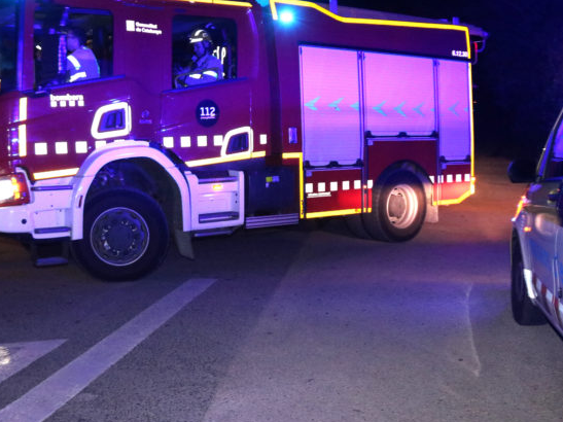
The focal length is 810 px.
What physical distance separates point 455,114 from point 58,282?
6.63m

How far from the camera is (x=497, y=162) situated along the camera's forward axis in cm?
2684

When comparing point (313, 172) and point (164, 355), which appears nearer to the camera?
point (164, 355)

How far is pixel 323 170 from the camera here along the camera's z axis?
1059 centimetres

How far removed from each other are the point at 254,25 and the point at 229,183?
1954 mm

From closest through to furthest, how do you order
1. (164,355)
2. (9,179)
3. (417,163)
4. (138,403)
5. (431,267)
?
(138,403), (164,355), (9,179), (431,267), (417,163)

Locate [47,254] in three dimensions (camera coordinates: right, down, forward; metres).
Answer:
(-2.46, 0.46, 8.49)

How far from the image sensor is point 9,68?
8.12 meters

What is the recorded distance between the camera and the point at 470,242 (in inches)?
457

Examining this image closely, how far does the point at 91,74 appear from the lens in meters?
8.39

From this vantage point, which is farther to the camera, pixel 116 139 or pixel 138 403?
pixel 116 139

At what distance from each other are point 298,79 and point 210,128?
1.65 m

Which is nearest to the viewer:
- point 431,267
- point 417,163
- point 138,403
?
point 138,403

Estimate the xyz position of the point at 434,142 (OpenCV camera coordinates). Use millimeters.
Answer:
(2280, -1018, 11980)

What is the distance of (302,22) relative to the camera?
10298 mm

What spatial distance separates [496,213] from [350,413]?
1181 centimetres

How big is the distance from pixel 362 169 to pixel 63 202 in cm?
441

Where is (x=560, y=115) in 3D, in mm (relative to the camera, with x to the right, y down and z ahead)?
(1915, -654, 5532)

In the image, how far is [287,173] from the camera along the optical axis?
10124 millimetres

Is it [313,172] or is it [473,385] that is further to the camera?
[313,172]

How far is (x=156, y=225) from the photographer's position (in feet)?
28.7

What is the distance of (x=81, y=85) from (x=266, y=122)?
2.44 meters

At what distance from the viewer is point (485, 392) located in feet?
16.3
